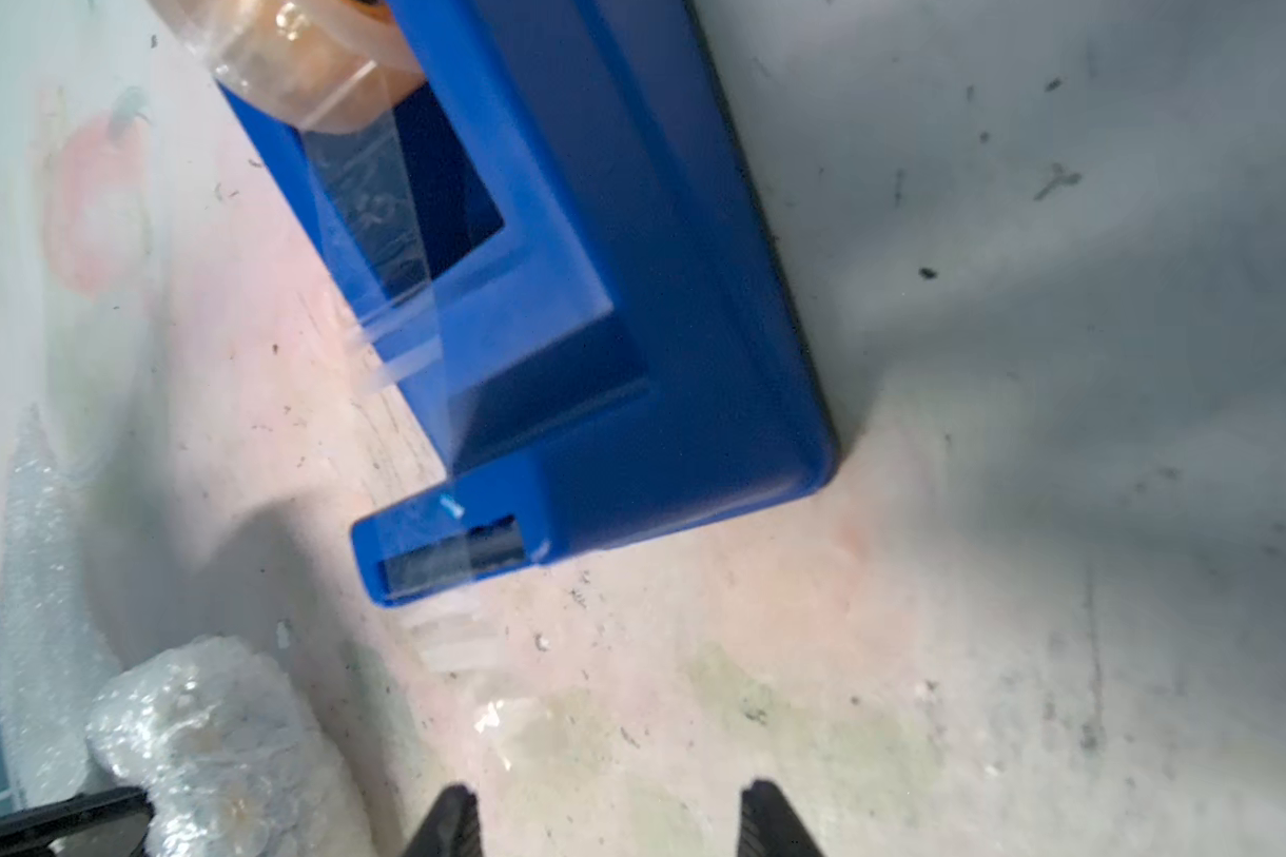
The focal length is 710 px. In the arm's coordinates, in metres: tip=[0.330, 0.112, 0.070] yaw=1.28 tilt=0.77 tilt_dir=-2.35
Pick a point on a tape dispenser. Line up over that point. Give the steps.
Tape dispenser: pixel (556, 189)
Spot straight below the gripper: (786, 644)
Offset right in the picture ≈ -0.011 m
Offset up in the picture ≈ 0.076 m
Picture right, in the arm's axes = (cos(yaw), sin(yaw)) = (cos(1.28), sin(1.28)) = (0.287, 0.958)
Picture up, in the arm's axes = (-sin(yaw), cos(yaw)) = (-0.958, 0.287)
Move = offset right * picture right + offset up * picture up = -0.011 * (0.287, 0.958) + 0.076 * (-0.958, 0.287) = (-0.076, 0.011) m
Goal = tip + move = (0.330, 0.112) + (-0.076, 0.011) = (0.254, 0.123) m
Distance to move = sqrt((-0.076)^2 + 0.011^2) = 0.077 m
Lined up before the move (within 0.02 m)? 0.077 >= 0.02, so no
